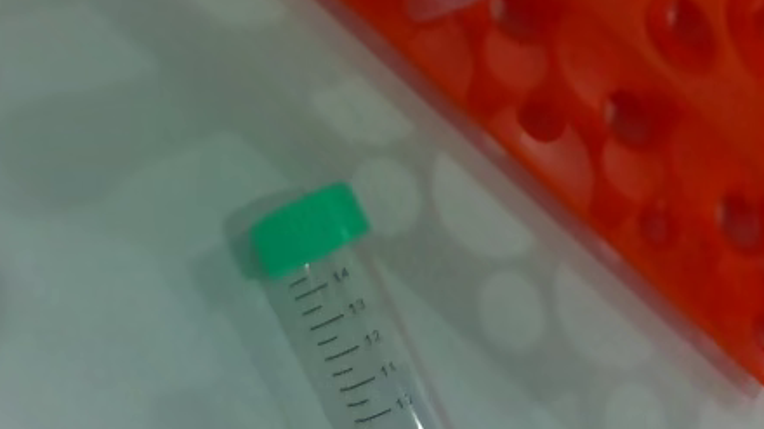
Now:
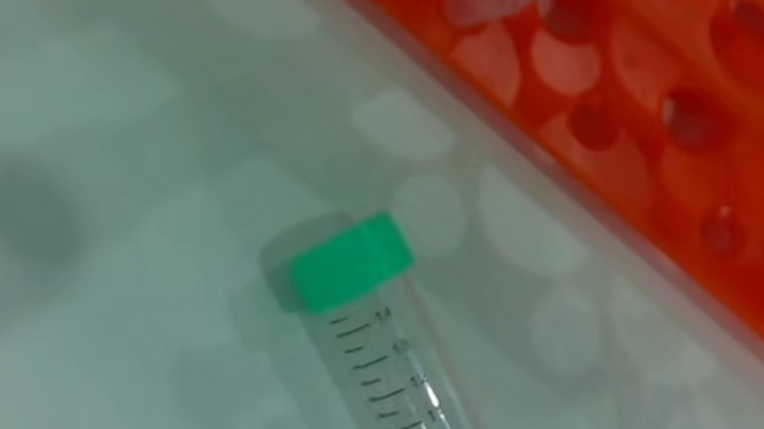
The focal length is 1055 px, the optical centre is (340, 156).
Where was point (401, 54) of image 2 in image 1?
[362, 47]
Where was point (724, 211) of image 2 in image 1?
[661, 204]
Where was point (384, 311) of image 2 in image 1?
[342, 272]
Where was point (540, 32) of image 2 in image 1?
[493, 31]
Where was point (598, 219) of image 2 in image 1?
[544, 209]
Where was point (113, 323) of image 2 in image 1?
[82, 280]
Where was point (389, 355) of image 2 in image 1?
[345, 314]
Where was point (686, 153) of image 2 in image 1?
[627, 149]
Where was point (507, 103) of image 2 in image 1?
[461, 95]
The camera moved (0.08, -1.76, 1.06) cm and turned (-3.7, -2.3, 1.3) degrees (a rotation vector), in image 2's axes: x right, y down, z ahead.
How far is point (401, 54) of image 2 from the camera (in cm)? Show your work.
Same point in image 1: (362, 47)
Lens distortion: small
Corrected for the turn = (362, 47) rotated by (3.7, 2.3, -1.3) degrees = (402, -24)
Disparity in y = -24 - 54 = -78 px
Pixels from centre = -24 - 156 = -180 px
Depth = (focal length * move down - pixels from centre * move ahead) / disparity = (1055 * (-1.76) - (-180) * 1.06) / (-78) = (-1856.8 - (-190.8)) / (-78) = -1666 / (-78) = 21.4 cm
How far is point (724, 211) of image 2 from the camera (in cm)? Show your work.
Same point in image 1: (661, 204)
Lens distortion: small
Corrected for the turn = (661, 204) rotated by (3.7, 2.3, -1.3) degrees = (708, 128)
Disparity in y = 128 - 211 = -83 px
Pixels from centre = 128 - 156 = -28 px
Depth = (focal length * move down - pixels from centre * move ahead) / disparity = (1055 * (-1.76) - (-28) * 1.06) / (-83) = (-1856.8 - (-29.68)) / (-83) = -1827.12 / (-83) = 22.0 cm
